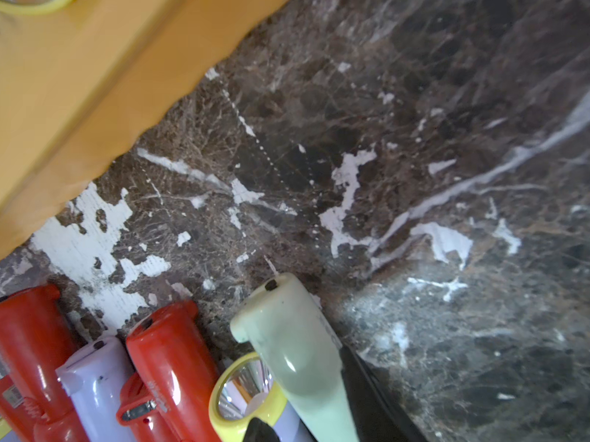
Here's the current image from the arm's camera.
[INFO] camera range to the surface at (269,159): 4.7 inches
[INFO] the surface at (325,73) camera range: 4.2 inches
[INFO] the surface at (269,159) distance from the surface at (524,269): 4.6 inches
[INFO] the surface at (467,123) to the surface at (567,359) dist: 4.1 inches
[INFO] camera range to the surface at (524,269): 4.3 inches
